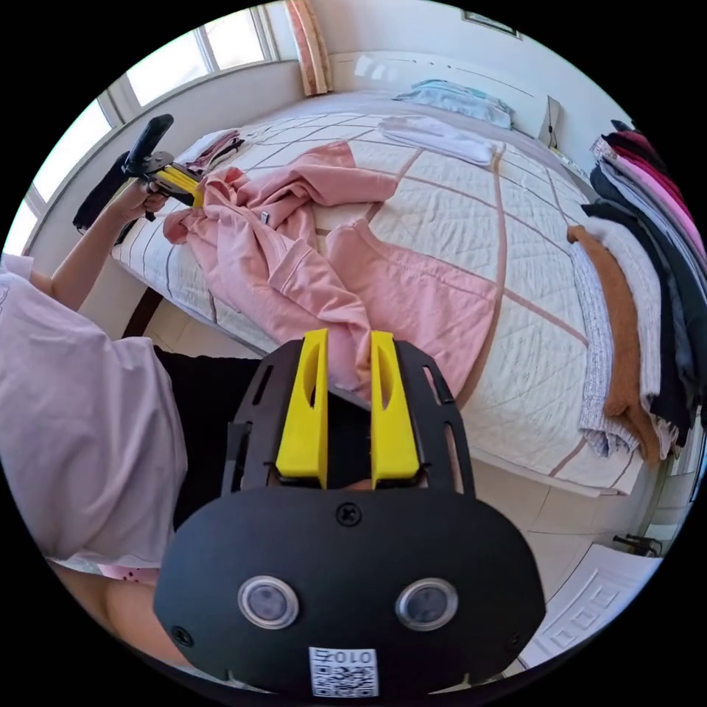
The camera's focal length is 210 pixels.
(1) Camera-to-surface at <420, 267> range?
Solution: 9.3 in.
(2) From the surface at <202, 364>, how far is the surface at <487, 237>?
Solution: 21.8 in.
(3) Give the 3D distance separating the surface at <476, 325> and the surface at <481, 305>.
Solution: 1.1 in.
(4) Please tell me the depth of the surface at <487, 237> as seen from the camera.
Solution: 9.7 in.
